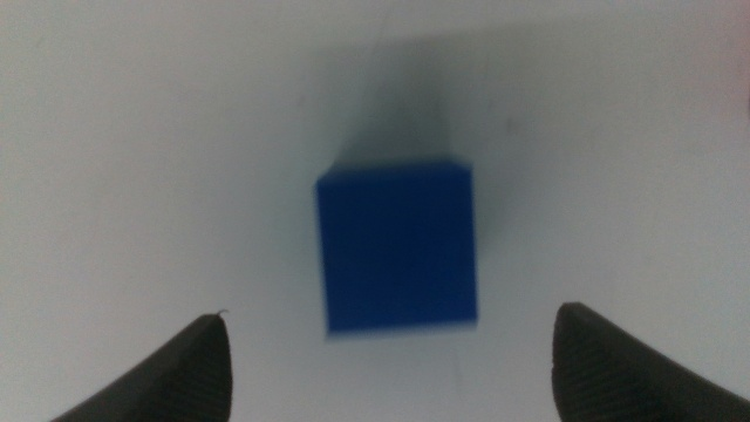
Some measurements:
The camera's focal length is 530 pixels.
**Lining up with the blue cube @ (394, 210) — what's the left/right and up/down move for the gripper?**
Aiming the tool tip at the blue cube @ (394, 210) without moving forward requires 0.1 inches right and 0.4 inches up.

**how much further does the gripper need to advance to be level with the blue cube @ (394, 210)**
Along where the gripper points, the separation between its tips and the blue cube @ (394, 210) is 2.4 inches.

